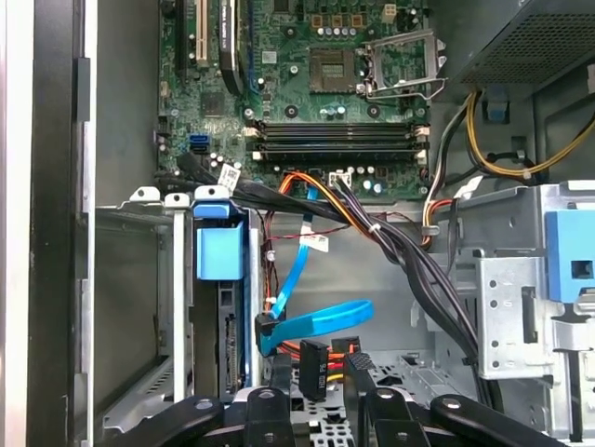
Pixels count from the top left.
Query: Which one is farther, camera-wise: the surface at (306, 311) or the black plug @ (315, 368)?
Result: the surface at (306, 311)
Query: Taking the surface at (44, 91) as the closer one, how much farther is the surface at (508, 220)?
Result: 45 mm
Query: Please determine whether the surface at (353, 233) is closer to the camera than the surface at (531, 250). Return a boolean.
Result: false
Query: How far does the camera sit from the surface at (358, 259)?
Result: 348 mm
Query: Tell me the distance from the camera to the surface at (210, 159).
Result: 328 mm
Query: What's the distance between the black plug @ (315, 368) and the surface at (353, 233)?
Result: 200 mm
